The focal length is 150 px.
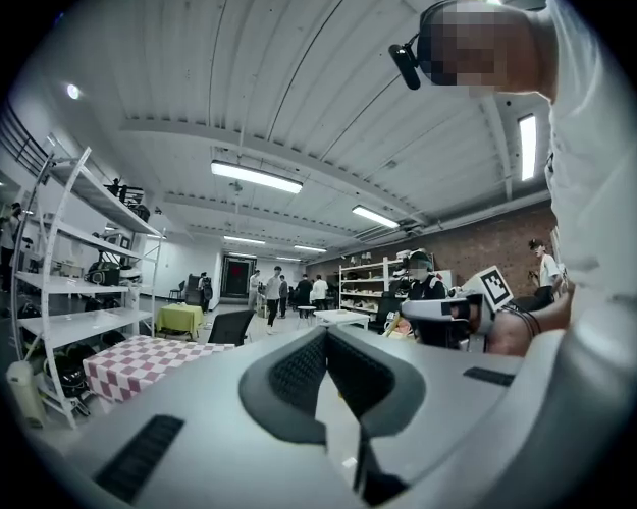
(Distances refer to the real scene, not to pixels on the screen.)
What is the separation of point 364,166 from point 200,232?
200.30 inches

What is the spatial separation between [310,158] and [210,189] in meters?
2.10

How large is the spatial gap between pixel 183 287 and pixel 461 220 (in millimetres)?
8249

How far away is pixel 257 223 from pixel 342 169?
2990 millimetres

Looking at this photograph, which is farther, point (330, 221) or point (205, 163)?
point (330, 221)

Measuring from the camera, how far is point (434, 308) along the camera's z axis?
0.19 m

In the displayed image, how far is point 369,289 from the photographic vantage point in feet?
14.58

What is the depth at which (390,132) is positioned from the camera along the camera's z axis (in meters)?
1.39

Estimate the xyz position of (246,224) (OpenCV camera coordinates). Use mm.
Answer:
(-2124, -881, 4240)

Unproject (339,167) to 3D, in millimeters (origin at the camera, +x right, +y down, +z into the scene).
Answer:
(310, -1271, 2052)

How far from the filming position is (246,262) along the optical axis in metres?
5.96

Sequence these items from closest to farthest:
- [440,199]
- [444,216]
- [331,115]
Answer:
[331,115] → [440,199] → [444,216]

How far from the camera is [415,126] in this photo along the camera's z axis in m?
1.24

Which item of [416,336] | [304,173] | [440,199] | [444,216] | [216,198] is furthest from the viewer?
[444,216]

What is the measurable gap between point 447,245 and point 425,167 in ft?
6.93

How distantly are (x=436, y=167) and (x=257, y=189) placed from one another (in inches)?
119.11

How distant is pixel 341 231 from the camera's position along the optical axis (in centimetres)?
445.2

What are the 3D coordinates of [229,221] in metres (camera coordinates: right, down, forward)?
(-2.555, -0.952, 4.040)

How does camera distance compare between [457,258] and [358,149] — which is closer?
[358,149]

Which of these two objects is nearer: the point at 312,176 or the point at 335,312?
the point at 312,176

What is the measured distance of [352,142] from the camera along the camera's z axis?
1.59 m

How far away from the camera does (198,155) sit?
5.373ft

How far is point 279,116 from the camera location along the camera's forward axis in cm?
126.9
